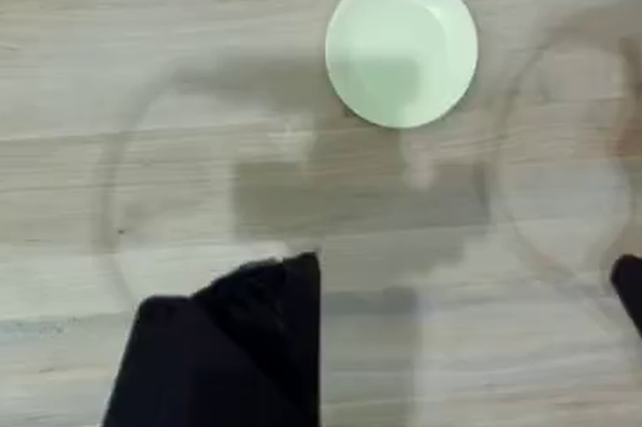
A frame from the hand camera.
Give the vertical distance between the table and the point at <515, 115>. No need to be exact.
0 centimetres
